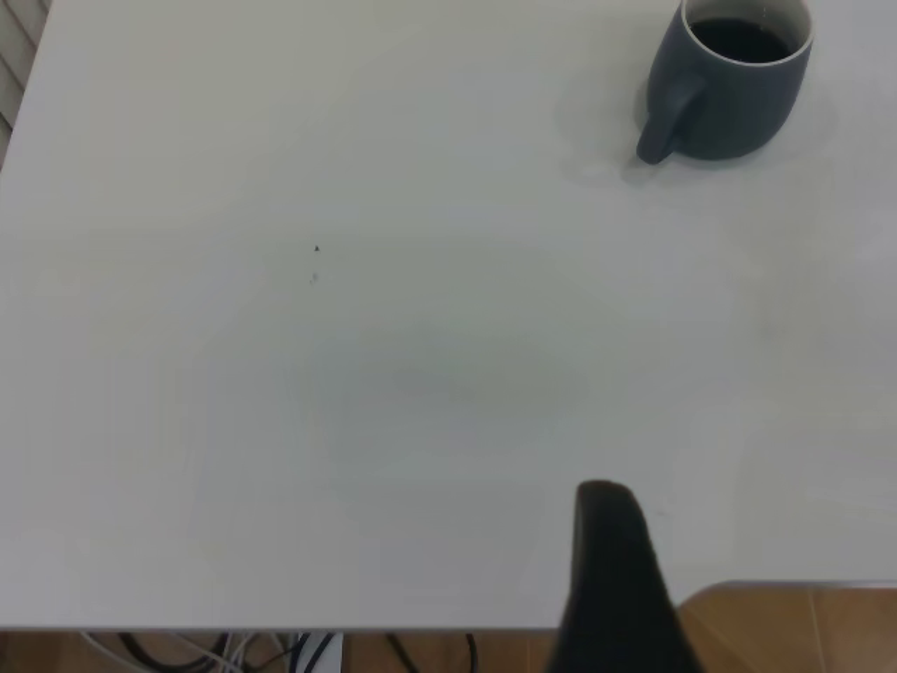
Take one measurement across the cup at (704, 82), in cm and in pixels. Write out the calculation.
True size ≈ 9.2 cm
Endpoints: (648, 82), (802, 82)
Apparent size = 802 - 648 = 154 px
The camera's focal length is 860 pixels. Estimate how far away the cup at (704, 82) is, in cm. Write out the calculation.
Distance = focal length · true size / apparent size = 860 · 9.2 / 154 = 51.4 cm
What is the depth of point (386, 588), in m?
0.461
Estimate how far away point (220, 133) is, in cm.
60.0
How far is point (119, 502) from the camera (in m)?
0.487
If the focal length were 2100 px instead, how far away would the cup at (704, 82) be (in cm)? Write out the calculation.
Distance = focal length · true size / apparent size = 2100 · 9.2 / 154 = 125.5 cm
